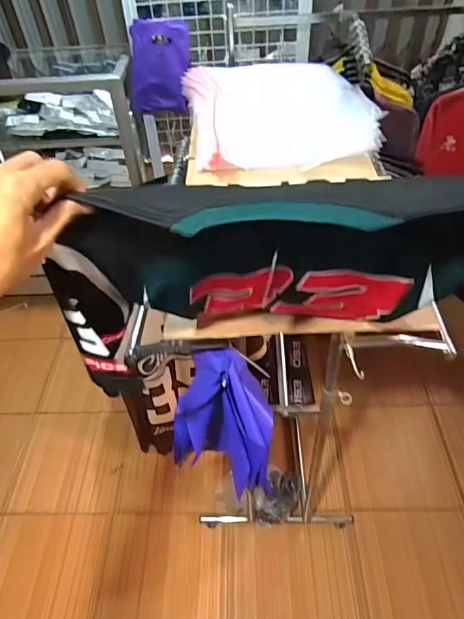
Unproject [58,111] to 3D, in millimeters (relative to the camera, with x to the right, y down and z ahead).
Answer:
(-622, -708, 1586)

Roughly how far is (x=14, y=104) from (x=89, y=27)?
3.723 feet

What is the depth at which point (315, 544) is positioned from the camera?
4.609ft

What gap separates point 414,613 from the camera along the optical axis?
50.08 inches

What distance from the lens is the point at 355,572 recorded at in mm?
1341

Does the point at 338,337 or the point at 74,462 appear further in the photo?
the point at 74,462

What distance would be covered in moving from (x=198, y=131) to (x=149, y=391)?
29.87 inches

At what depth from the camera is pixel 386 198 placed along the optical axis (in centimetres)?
36.7

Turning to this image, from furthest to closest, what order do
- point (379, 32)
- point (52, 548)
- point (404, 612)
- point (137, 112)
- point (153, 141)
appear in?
1. point (379, 32)
2. point (153, 141)
3. point (137, 112)
4. point (52, 548)
5. point (404, 612)

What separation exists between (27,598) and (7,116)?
158.0 cm

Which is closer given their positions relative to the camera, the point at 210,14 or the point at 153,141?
the point at 210,14

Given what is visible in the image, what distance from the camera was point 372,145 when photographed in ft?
3.27

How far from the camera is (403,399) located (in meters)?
1.77

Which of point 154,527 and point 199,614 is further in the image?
point 154,527

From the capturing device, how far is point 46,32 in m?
2.38

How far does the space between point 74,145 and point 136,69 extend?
1.198 feet

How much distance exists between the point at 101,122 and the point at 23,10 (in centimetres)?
126.9

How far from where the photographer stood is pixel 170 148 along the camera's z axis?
177.5 cm

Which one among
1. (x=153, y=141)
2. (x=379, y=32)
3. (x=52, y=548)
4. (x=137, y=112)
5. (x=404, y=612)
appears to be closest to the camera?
(x=404, y=612)

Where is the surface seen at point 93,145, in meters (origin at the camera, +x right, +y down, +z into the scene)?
(-0.522, -0.619, 1.673)

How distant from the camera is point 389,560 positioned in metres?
1.36

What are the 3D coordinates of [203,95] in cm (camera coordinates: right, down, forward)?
(-7.8, -58.6, 121.2)

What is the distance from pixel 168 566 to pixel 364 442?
78.9 centimetres
